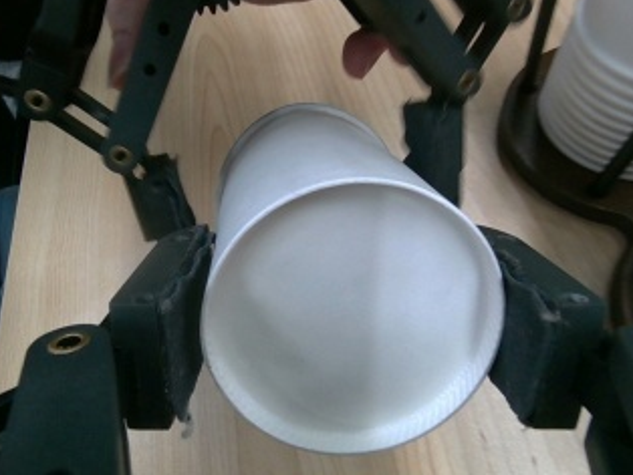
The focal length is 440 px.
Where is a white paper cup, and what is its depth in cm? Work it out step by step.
Location: (351, 304)
Endpoints: (233, 403), (428, 185)
Apparent span = sqrt((428 - 233)^2 + (403 - 185)^2) = 292 px
True span: about 5.0 cm
Distance from the camera = focal length * true span / apparent span = 440 * 5.0 / 292 = 7.5 cm
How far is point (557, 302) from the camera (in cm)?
6.8
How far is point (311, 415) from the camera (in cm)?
8.2
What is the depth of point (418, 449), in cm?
16.1
